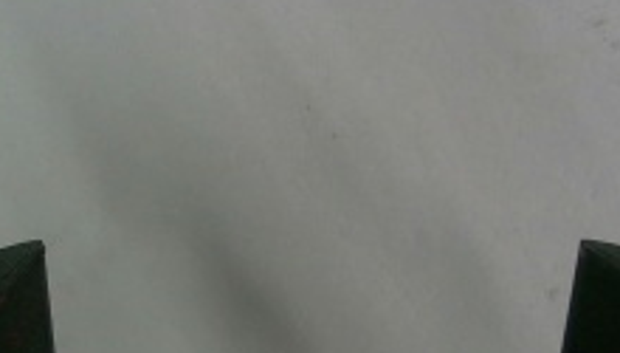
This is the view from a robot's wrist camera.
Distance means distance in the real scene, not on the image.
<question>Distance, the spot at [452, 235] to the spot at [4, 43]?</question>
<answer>around 11.0 cm</answer>
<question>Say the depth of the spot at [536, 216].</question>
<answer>around 13.8 cm</answer>
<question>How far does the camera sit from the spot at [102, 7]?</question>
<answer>around 13.6 cm</answer>
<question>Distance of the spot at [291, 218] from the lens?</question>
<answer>around 13.8 cm</answer>
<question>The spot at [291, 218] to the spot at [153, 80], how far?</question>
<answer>around 4.4 cm</answer>
